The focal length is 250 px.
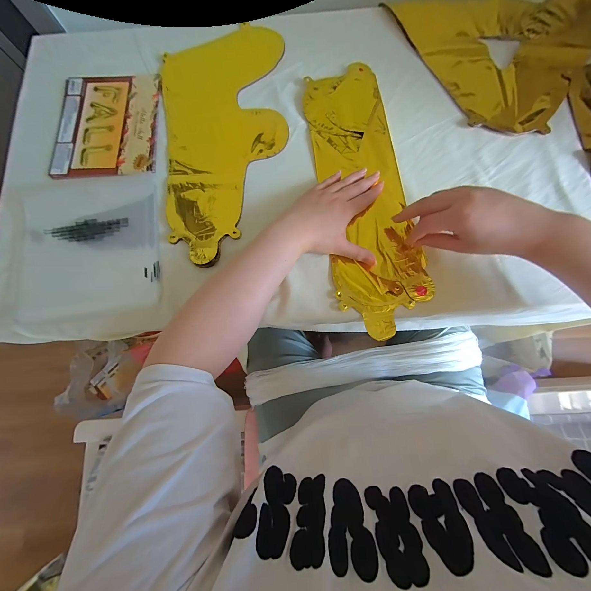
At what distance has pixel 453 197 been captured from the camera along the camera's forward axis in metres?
0.28

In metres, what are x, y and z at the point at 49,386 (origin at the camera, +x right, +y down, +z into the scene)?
(-1.167, 0.431, 1.205)

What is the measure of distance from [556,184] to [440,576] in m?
0.50

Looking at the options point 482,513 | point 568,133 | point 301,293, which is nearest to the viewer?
point 482,513

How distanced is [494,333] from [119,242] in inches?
42.23

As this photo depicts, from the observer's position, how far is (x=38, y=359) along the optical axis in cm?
114.3

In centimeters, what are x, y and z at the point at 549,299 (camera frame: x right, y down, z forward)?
(34.0, 0.6, 34.1)

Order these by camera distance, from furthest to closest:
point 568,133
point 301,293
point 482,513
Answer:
point 568,133 → point 301,293 → point 482,513

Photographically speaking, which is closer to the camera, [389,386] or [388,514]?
[388,514]

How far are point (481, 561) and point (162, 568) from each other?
19.8cm

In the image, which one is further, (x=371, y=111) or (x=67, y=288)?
(x=371, y=111)

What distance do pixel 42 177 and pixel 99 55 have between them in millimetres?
248

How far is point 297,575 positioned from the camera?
16.5 centimetres

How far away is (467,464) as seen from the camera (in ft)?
0.73

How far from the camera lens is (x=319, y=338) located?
1.03 m

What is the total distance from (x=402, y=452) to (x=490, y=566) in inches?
4.00

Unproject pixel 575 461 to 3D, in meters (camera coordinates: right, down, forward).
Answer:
(0.228, 0.135, 0.207)

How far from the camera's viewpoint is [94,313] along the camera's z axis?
0.36 metres

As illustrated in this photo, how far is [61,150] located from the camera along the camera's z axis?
40.6cm

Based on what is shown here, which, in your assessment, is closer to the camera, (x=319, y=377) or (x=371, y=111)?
(x=371, y=111)

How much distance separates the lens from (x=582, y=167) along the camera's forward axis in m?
0.38

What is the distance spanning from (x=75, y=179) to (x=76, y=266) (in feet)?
0.48

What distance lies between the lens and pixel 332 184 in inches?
14.54
